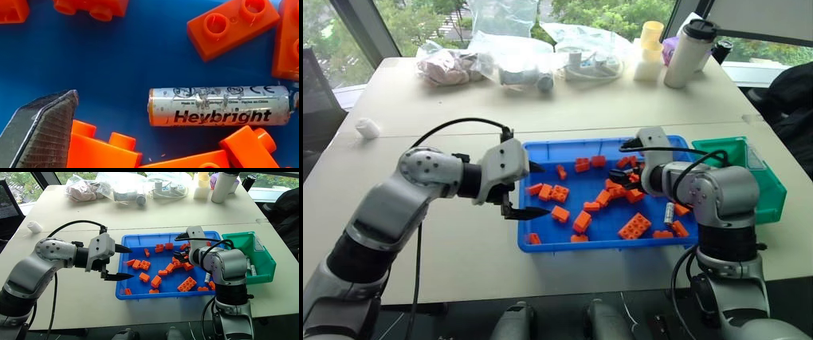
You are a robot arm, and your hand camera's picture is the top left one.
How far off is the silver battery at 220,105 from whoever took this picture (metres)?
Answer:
0.116 m
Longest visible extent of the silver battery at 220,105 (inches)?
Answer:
2.1 in
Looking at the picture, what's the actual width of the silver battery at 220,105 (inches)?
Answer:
0.6 in
